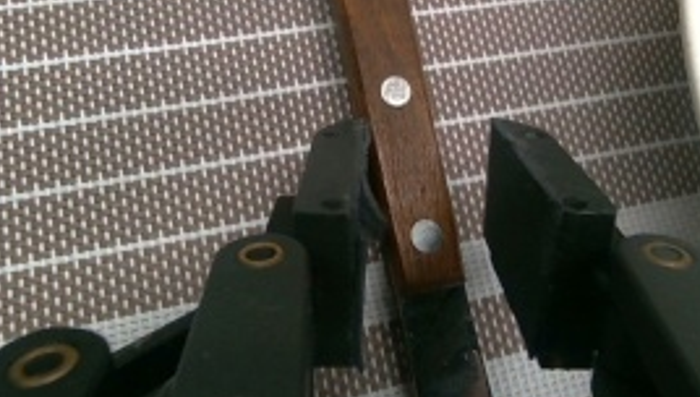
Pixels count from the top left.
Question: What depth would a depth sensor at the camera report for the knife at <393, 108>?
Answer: From the viewpoint of this photo, the knife at <393, 108> is 10.0 centimeters away.

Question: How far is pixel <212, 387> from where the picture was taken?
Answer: In this image, the depth of pixel <212, 387> is roughly 5.1 centimeters.

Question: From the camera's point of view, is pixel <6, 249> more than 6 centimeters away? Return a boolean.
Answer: True

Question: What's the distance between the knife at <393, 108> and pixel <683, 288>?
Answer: The 3D distance between the knife at <393, 108> and pixel <683, 288> comes to 5.5 centimeters.

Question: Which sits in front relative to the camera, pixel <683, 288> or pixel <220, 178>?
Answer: Of pixel <683, 288> and pixel <220, 178>, the camera is closer to pixel <683, 288>.

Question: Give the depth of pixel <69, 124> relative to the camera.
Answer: The z-distance from the camera to pixel <69, 124> is 11.1 centimeters.

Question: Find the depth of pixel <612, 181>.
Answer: Seen from the camera, pixel <612, 181> lies at a depth of 12.0 centimeters.

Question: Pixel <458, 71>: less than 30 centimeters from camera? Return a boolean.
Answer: True

